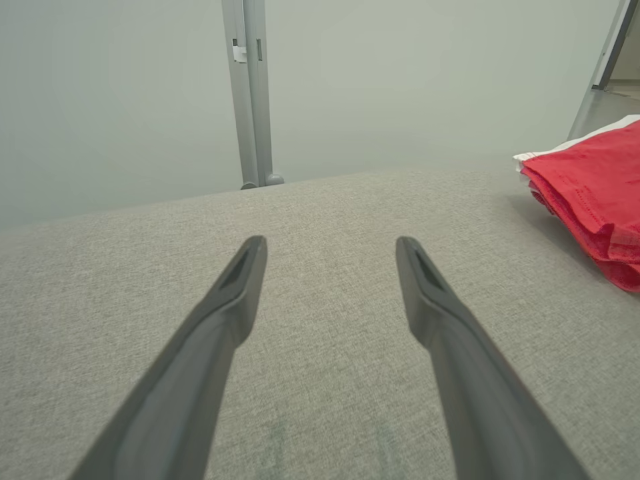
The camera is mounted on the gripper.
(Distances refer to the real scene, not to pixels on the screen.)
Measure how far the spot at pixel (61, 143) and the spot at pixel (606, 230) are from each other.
72.2 cm

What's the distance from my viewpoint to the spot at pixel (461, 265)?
25.1 cm

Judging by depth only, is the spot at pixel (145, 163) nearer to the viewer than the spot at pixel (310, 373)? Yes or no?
no

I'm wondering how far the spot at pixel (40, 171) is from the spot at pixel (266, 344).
58.7 cm

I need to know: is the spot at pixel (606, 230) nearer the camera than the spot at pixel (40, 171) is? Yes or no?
yes

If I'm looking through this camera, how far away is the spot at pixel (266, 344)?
18.8 cm

